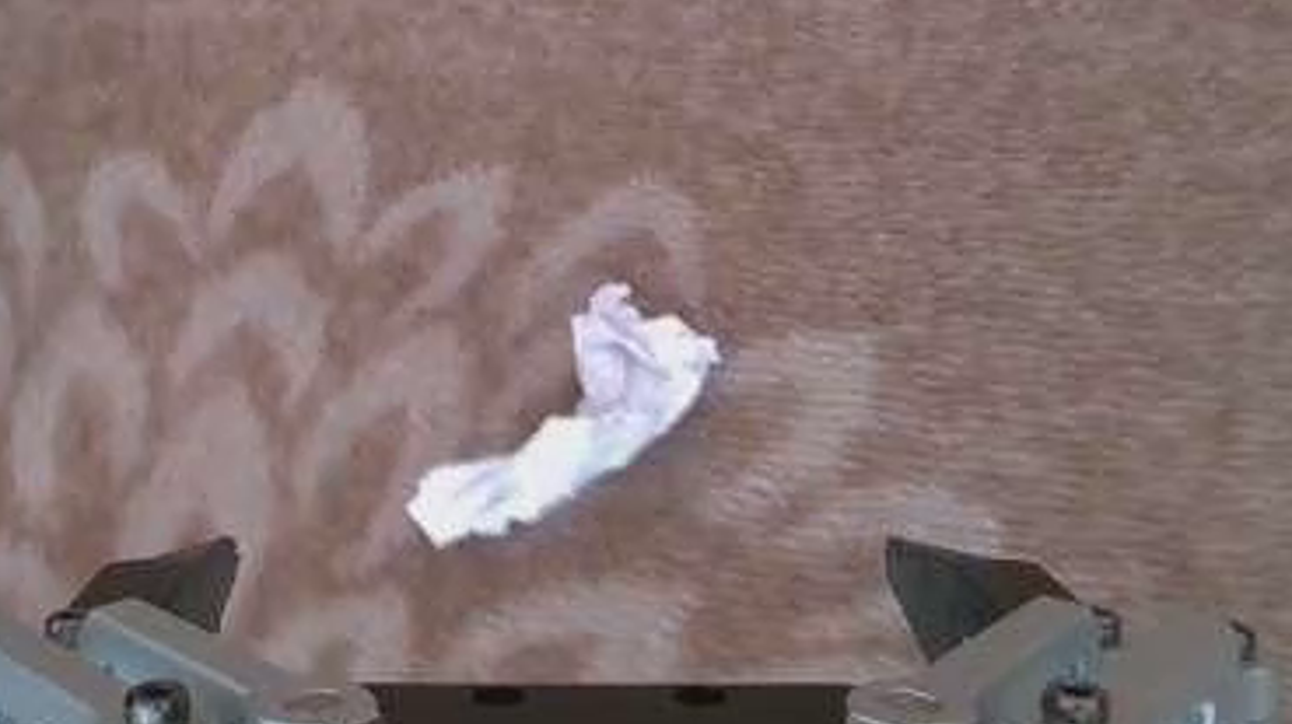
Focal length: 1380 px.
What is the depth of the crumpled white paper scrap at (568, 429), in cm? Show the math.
True size ≈ 6.9 cm
Opposite edges: (470, 536), (675, 315)
Size in the image = sqrt((675 - 470)^2 + (536 - 315)^2) = 301 px
Distance = focal length * true size / size in the image = 1380 * 6.9 / 301 = 31.6 cm
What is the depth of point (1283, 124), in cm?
32.0
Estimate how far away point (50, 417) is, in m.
0.345
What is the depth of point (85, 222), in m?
0.371
